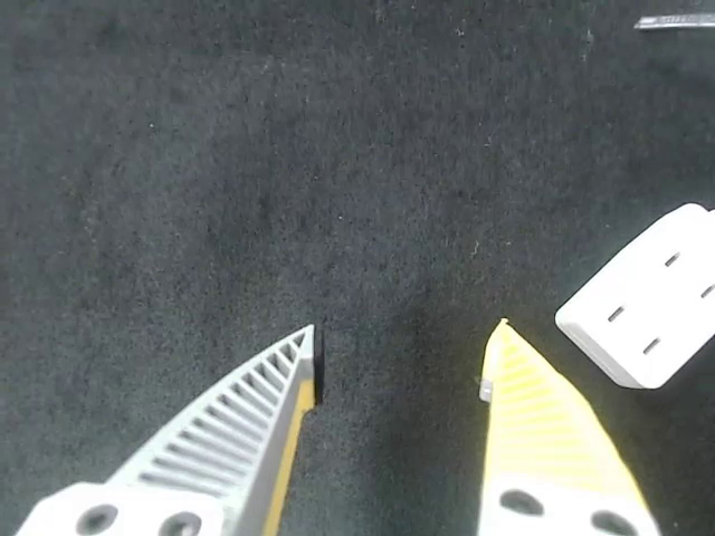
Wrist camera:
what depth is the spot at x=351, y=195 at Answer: 16.9cm.
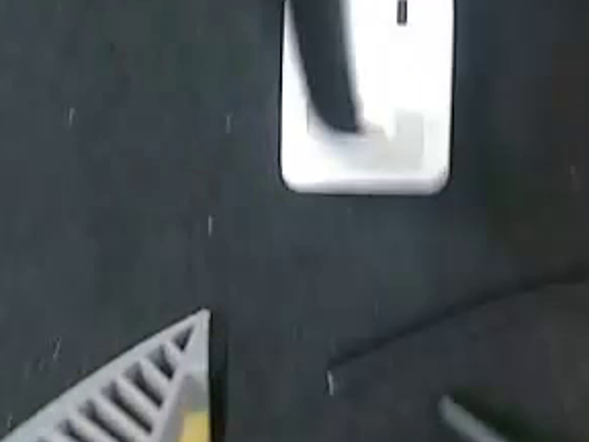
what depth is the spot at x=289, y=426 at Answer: 18.3cm.
